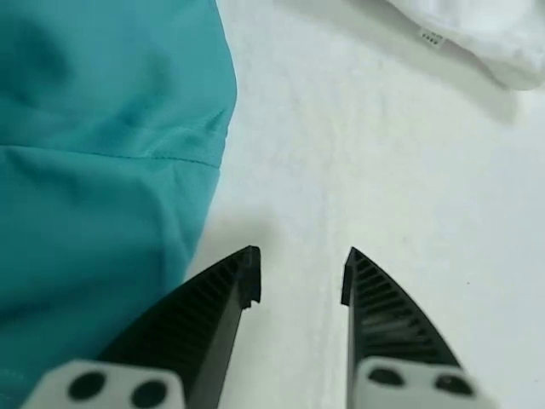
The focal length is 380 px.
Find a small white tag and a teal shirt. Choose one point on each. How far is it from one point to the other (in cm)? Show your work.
Small white tag: pixel (434, 40), depth ≈ 19.3 cm
Teal shirt: pixel (117, 89), depth ≈ 13.9 cm
Difference in the image plane ≈ 14.1 cm
Depth difference = 19.3 − 13.9 = 5.4 cm
Straight-line distance = √(difference in the image plane² + depth difference²) = √(14.1² + 5.4²) = 15.1 cm
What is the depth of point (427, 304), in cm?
17.1
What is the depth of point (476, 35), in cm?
17.6
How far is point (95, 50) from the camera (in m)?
0.134
